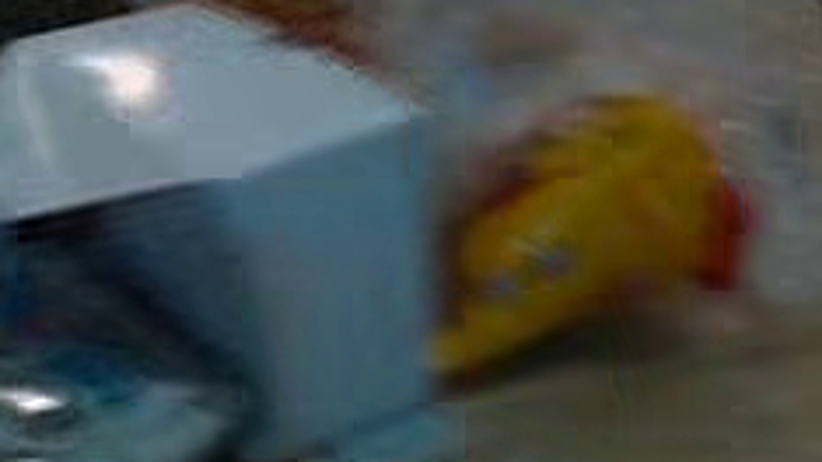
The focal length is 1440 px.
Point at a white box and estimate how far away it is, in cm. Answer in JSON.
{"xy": [208, 190], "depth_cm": 25.1}
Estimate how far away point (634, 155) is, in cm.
29.4
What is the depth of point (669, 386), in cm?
30.2
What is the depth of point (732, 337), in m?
0.317
